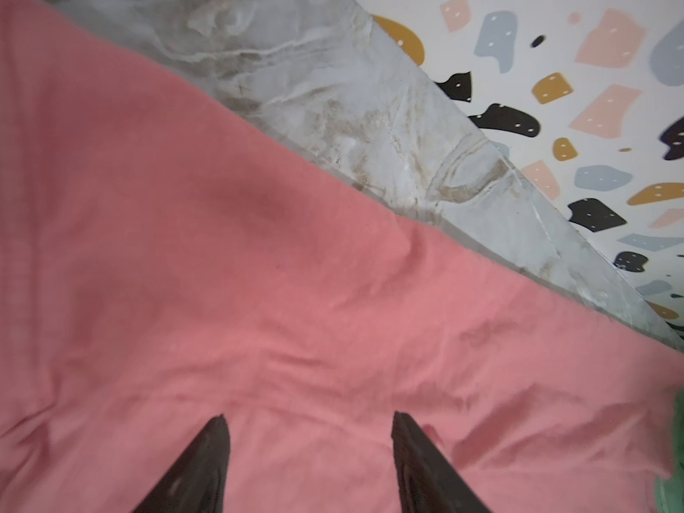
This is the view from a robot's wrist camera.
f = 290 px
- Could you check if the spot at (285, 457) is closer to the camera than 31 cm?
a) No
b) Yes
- b
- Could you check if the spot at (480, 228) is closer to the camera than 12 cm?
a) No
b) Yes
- a
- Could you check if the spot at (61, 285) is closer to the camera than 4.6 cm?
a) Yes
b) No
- b
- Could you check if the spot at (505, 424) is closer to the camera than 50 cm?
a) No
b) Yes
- b
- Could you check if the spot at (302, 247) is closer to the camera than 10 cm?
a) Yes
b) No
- b
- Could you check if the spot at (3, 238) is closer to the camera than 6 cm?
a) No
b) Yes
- a
